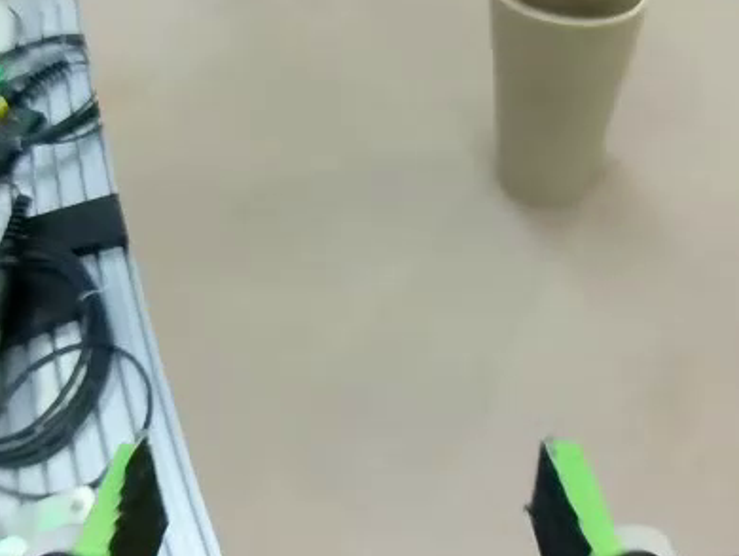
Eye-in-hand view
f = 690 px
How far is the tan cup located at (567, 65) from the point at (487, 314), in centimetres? 15.3
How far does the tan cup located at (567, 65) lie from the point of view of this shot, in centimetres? 32.6
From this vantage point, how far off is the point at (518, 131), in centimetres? 39.2
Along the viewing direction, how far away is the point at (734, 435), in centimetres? 34.7
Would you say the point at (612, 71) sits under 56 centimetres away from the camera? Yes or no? yes
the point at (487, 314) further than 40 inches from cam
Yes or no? no
